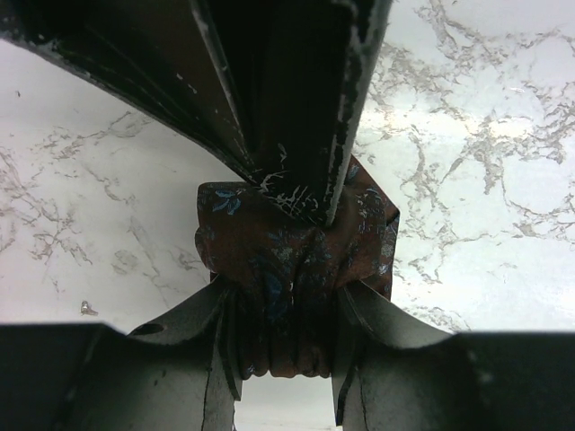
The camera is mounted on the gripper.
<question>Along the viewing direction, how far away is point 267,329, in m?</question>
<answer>0.112m.</answer>
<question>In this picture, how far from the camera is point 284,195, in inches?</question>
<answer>3.9in.</answer>
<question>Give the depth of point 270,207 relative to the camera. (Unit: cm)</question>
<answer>11.2cm.</answer>
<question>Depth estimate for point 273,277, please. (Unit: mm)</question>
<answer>106mm.</answer>
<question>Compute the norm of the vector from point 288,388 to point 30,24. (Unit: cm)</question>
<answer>17.4cm.</answer>
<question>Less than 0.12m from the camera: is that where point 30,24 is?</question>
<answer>Yes.</answer>
